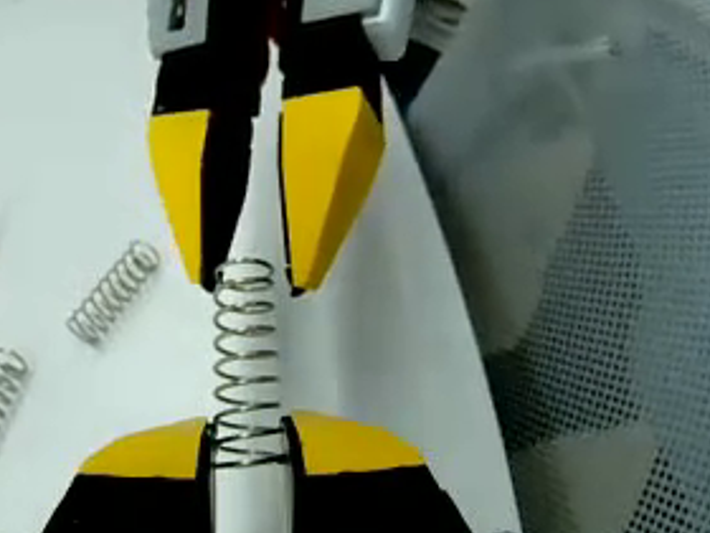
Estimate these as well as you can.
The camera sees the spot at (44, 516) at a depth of 15.3cm.
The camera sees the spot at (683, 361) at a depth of 19.6cm.
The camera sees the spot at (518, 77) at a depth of 27.4cm.
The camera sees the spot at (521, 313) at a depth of 25.4cm.
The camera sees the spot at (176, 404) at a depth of 19.4cm.
